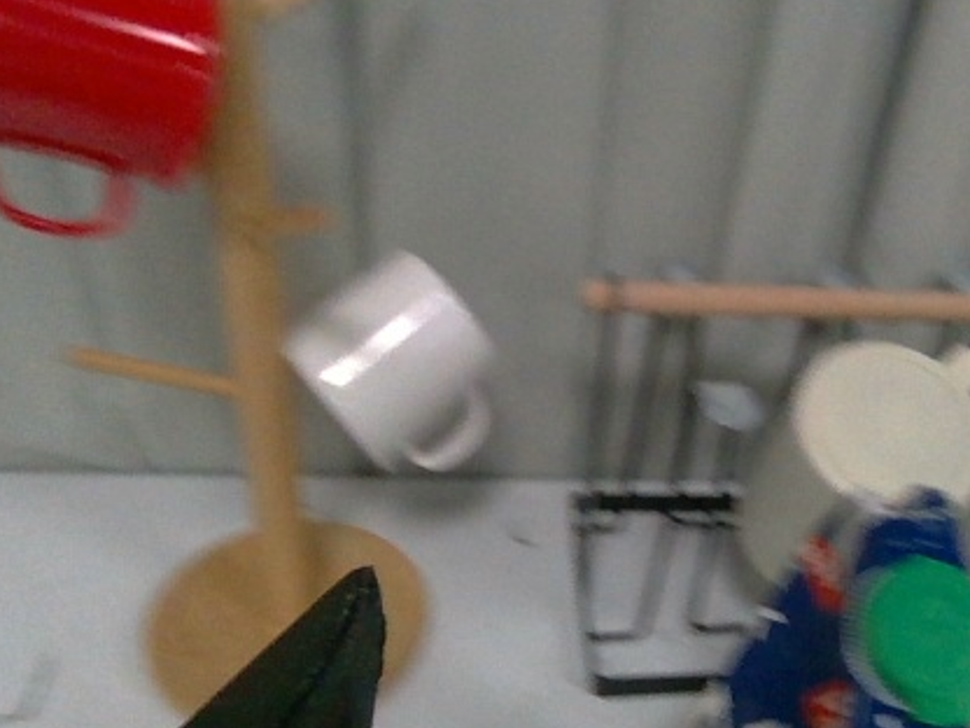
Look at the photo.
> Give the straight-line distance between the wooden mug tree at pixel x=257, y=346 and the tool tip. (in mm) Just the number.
277
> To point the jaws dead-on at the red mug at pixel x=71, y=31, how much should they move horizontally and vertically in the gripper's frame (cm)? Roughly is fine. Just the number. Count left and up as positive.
(15, 3)
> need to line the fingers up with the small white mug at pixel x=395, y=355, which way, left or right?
left
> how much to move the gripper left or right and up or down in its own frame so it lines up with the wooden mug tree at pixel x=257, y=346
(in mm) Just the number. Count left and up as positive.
(130, -91)
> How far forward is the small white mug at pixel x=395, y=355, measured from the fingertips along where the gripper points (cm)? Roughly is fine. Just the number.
24
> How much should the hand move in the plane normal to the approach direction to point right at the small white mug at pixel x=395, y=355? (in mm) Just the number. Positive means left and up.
(83, -103)
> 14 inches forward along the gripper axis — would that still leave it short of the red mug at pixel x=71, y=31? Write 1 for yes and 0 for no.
0
